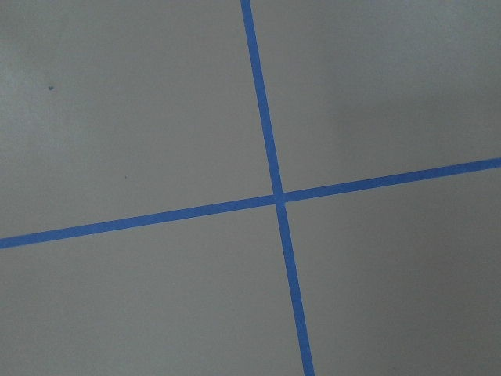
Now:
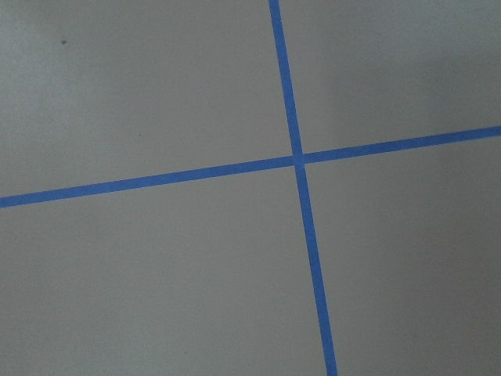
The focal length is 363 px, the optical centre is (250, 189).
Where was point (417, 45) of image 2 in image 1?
[391, 86]
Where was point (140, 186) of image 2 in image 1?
[126, 226]
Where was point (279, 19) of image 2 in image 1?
[258, 64]
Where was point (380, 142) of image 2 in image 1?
[357, 180]
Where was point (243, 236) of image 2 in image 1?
[226, 274]
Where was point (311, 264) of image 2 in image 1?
[293, 300]
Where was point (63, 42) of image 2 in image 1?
[51, 88]
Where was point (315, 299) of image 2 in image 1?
[298, 334]
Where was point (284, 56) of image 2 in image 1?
[264, 99]
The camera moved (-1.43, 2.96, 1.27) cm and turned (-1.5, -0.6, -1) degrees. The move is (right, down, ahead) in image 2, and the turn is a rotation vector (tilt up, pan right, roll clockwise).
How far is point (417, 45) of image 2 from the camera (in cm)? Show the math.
In image 1: (391, 86)
Lens distortion: small
With the camera's turn undone = (391, 86) rotated by (1.5, 0.6, 1) degrees = (398, 78)
Parallax in y = 78 - 45 = 33 px
Pixels from centre = 78 - 189 = -111 px
Depth = (focal length · move down - pixels from centre · move ahead) / parallax = (363 · 2.96 - (-111) · 1.27) / 33 = (1074.48 - (-140.97)) / 33 = 1215.45 / 33 = 36.8 cm
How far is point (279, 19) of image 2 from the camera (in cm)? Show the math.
In image 1: (258, 64)
Lens distortion: small
With the camera's turn undone = (258, 64) rotated by (1.5, 0.6, 1) degrees = (264, 53)
Parallax in y = 53 - 19 = 34 px
Pixels from centre = 53 - 189 = -136 px
Depth = (focal length · move down - pixels from centre · move ahead) / parallax = (363 · 2.96 - (-136) · 1.27) / 34 = (1074.48 - (-172.72)) / 34 = 1247.2 / 34 = 36.7 cm
